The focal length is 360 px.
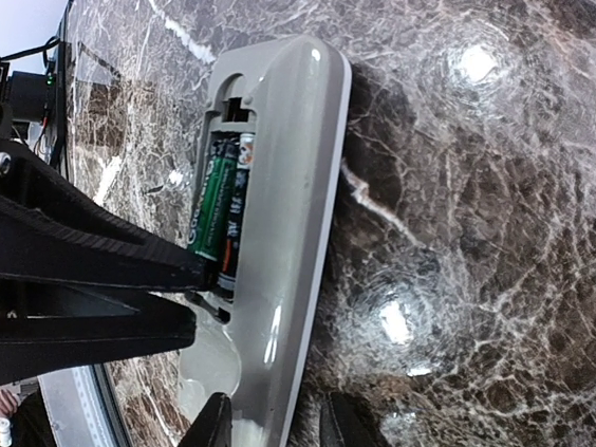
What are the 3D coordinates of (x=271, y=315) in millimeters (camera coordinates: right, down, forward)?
(-6, 22, 86)

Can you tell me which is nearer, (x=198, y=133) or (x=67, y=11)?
(x=198, y=133)

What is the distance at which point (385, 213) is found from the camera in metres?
0.09

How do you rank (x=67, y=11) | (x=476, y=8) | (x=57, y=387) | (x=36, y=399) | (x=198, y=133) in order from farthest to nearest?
1. (x=36, y=399)
2. (x=67, y=11)
3. (x=57, y=387)
4. (x=198, y=133)
5. (x=476, y=8)

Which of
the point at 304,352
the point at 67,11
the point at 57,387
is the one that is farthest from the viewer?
the point at 67,11

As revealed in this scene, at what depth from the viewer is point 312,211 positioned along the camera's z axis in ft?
0.27

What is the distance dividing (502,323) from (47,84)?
480 mm

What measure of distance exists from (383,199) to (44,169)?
94mm

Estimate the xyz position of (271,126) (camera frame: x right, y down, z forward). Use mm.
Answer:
(-6, -23, 85)

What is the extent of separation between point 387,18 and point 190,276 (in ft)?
0.27

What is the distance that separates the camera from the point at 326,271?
0.10 m

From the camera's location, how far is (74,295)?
8.8 centimetres

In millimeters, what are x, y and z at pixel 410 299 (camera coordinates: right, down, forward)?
(27, 18, 82)

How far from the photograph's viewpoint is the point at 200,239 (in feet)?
0.32

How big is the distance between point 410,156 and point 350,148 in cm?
1.8

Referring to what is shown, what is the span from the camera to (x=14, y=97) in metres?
0.31

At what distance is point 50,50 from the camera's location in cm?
39.5

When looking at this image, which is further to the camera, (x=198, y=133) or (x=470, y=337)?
(x=198, y=133)

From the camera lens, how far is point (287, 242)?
83mm

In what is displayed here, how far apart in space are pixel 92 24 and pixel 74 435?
0.49 m

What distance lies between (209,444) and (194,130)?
11.8 centimetres

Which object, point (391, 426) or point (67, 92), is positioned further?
point (67, 92)

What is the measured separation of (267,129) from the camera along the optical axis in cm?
8.5
